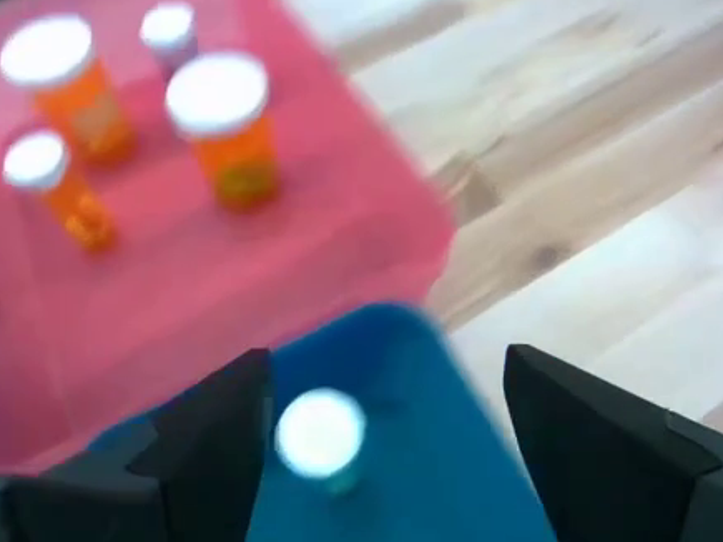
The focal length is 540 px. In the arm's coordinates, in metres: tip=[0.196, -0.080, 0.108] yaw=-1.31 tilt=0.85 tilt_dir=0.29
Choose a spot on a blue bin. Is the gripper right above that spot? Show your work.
Blue bin: pixel (321, 434)
Spot straight below the gripper: (373, 473)
Error right in the picture ~ -0.017 m
Error up in the picture ~ 0.001 m
Picture right, in the arm's axes = (cos(yaw), sin(yaw)) = (cos(-1.31), sin(-1.31)) = (0.258, -0.966)
Picture up, in the arm's axes = (-sin(yaw), cos(yaw)) = (0.966, 0.258)
Move = error right * picture right + error up * picture up = -0.017 * (0.258, -0.966) + 0.001 * (0.966, 0.258) = (-0.003, 0.017) m
Target = tip + move = (0.196, -0.080) + (-0.003, 0.017) = (0.193, -0.063) m
Length of the move = sqrt((-0.003)**2 + 0.017**2) = 0.017 m
Lined up (within 0.02 m)? 0.017 < 0.02, so yes
